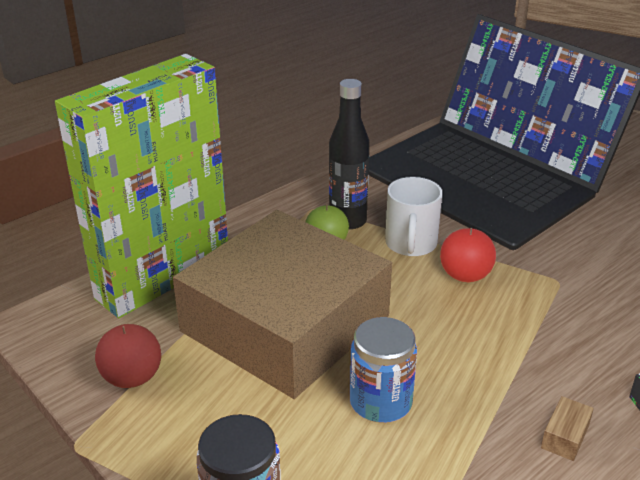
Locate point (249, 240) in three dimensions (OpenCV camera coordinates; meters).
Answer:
(-0.094, 0.001, 1.131)

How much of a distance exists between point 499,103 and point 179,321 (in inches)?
28.26

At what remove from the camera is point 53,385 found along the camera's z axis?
1041mm

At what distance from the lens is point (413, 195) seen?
1.285 meters

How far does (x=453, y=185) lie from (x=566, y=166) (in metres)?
0.194

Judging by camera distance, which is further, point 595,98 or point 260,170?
point 260,170

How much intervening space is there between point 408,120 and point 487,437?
93.06 inches

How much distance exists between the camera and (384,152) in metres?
1.486

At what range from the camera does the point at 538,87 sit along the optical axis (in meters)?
1.441

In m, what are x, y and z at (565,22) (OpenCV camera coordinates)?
(0.644, -0.571, 2.231)

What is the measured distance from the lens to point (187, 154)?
3.635 ft

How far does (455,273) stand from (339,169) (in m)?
0.232

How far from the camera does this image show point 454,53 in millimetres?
3751

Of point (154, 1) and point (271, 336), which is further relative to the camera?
point (154, 1)

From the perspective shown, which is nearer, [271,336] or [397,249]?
[271,336]

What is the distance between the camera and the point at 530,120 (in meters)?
1.454

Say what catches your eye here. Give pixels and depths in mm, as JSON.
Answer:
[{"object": "box", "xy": [282, 300], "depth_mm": 1028}, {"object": "block", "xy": [567, 428], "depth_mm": 943}]

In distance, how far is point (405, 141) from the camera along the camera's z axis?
59.77 inches
